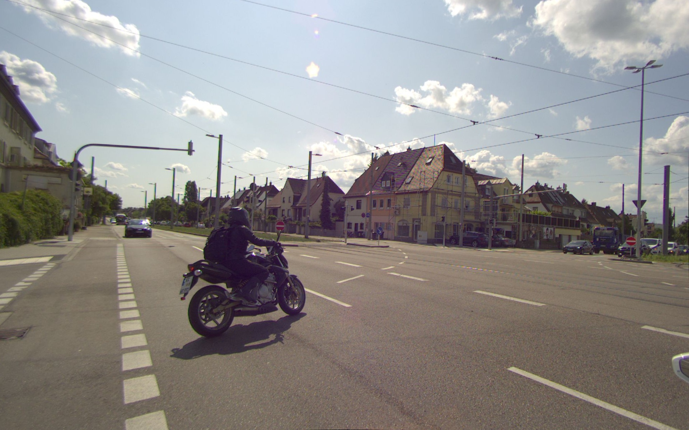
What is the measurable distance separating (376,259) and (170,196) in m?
47.0

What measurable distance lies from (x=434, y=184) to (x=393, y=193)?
247 inches

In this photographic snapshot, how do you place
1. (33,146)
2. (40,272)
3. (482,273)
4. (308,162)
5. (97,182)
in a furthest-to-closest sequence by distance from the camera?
1. (97,182)
2. (33,146)
3. (308,162)
4. (482,273)
5. (40,272)

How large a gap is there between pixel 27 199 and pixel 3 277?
47.4 feet

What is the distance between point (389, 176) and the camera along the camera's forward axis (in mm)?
50089

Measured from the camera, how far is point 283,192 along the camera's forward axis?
7708cm

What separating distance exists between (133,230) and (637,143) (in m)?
39.3

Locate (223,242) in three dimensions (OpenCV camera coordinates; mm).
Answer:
(-1587, 313, 4541)

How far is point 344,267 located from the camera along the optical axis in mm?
10495

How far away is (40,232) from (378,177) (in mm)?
40802

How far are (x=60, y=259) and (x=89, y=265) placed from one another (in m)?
2.29

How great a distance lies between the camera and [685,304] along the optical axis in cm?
771

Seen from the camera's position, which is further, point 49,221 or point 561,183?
point 561,183

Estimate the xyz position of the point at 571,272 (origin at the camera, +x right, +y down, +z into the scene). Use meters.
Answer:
(8.04, 1.90, 12.64)

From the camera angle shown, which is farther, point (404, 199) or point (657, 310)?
point (404, 199)

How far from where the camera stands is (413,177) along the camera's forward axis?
1826 inches

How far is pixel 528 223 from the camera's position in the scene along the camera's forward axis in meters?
45.6

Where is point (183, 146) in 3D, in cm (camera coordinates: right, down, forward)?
(-1028, -433, 2218)

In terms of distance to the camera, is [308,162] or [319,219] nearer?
[308,162]

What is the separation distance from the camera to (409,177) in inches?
1854

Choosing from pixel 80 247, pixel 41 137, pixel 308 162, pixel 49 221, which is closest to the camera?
pixel 80 247

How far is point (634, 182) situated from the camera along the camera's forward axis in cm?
2677

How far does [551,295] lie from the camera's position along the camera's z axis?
7.59 metres
